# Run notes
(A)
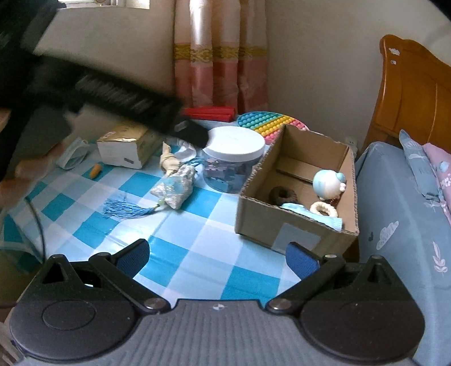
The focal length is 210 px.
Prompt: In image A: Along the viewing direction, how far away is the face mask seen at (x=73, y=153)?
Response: 36.0 centimeters

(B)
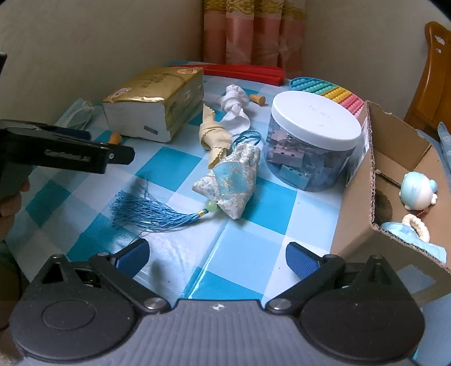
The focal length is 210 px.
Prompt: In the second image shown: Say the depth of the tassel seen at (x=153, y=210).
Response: 18.2 centimeters

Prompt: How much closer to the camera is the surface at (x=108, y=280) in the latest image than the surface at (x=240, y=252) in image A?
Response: 16.9 centimeters

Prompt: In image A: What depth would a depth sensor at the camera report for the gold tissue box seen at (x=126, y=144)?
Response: 33.2 centimeters

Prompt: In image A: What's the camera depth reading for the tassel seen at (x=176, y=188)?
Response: 29.2 centimeters

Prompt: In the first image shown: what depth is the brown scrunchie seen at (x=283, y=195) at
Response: 29.7 centimeters

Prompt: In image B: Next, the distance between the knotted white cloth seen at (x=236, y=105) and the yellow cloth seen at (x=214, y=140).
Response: 7.6 centimeters

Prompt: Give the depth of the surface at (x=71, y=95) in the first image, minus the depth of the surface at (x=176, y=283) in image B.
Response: -6.5 centimeters

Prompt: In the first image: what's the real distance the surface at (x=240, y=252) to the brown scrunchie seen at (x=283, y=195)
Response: 10.8 centimeters

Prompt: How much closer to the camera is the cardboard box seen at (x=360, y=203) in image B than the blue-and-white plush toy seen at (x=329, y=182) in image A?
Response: 15.0 centimeters

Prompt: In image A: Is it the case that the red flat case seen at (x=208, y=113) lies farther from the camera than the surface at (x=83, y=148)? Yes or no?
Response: yes

